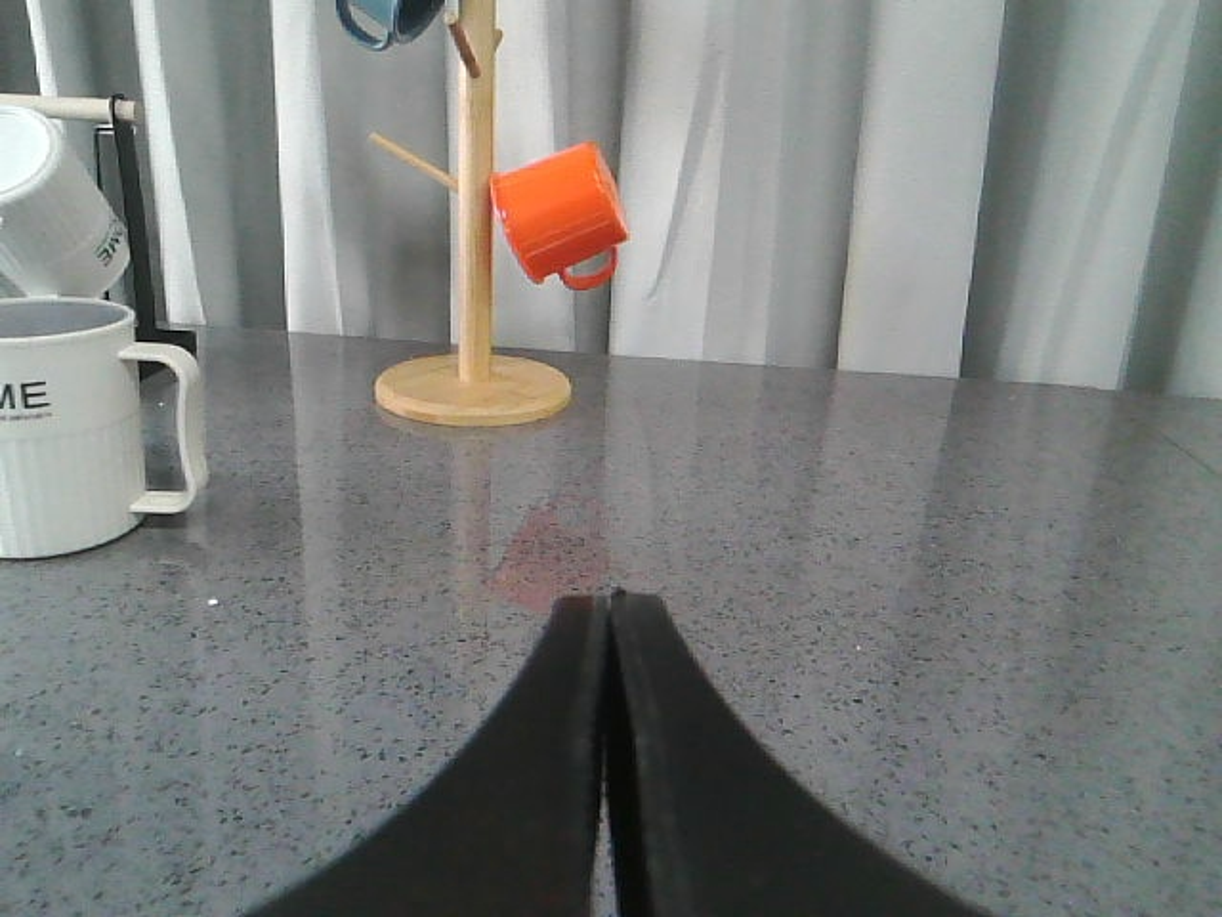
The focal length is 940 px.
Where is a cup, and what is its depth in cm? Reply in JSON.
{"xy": [73, 491], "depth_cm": 40.2}
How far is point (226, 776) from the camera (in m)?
0.286
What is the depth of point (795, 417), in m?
0.636
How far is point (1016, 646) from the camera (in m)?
0.376
